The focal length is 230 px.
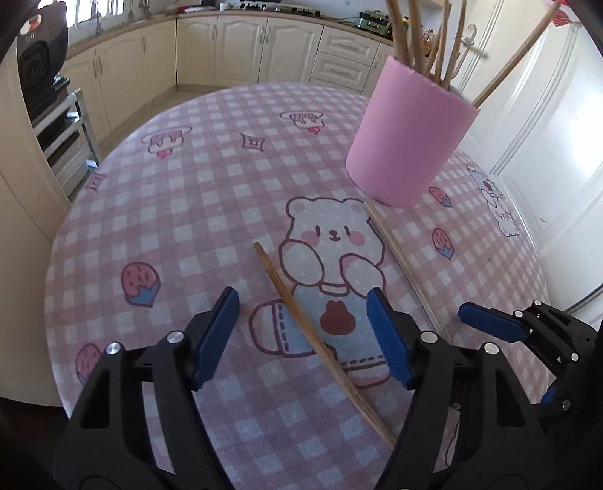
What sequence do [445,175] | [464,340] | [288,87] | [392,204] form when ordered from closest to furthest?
[464,340] → [392,204] → [445,175] → [288,87]

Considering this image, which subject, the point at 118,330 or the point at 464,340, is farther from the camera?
the point at 464,340

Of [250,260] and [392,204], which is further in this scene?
[392,204]

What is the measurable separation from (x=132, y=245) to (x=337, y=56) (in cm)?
176.3

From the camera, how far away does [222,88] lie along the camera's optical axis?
64.11 inches

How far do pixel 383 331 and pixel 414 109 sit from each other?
132mm

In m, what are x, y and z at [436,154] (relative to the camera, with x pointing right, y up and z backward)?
(0.097, 0.057, -0.143)

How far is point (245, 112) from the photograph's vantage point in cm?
23.1

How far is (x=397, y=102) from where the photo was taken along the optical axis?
0.129m

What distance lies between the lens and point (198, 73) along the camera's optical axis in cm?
150.3

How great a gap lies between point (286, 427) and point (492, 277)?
219 millimetres

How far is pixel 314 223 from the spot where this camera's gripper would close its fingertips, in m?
0.052

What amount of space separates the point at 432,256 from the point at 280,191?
132 mm

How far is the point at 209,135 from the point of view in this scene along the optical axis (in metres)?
0.197

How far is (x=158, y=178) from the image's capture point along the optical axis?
15.6 centimetres

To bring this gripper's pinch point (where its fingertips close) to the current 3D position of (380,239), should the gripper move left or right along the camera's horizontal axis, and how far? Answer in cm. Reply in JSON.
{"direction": "right", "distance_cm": 5.7}

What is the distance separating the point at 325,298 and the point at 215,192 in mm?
105

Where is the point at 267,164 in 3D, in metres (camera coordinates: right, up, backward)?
(-0.030, 0.056, -0.186)

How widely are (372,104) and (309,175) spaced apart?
0.078 metres

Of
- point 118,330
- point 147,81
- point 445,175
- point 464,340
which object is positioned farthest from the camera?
point 147,81

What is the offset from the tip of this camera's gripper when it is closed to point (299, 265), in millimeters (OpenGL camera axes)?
(-2, 14, -10)

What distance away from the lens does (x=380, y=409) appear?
97 millimetres

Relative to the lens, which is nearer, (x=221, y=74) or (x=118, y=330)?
(x=118, y=330)

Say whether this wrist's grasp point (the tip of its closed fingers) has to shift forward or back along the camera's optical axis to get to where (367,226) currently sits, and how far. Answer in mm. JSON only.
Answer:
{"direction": "forward", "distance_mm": 39}

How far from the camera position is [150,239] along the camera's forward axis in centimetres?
12.7

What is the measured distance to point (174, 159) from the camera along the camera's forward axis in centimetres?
17.1

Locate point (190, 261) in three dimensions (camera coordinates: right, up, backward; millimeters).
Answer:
(-67, -17, -126)
